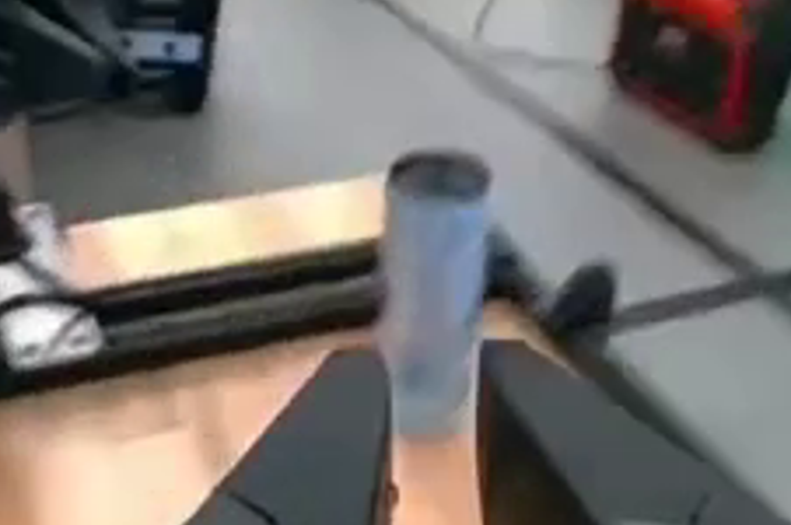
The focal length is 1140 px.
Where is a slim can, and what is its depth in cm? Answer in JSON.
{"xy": [435, 183], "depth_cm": 59.8}
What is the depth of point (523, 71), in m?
3.35
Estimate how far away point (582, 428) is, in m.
0.09
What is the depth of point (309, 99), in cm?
308.6
